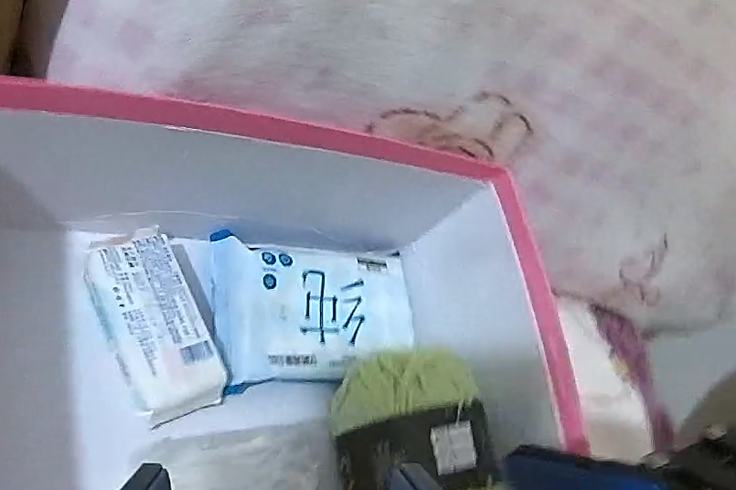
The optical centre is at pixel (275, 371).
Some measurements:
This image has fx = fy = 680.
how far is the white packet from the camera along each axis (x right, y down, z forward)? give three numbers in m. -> (-0.054, -0.001, 0.305)
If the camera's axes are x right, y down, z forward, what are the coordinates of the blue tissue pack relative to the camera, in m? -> (0.021, -0.004, 0.348)
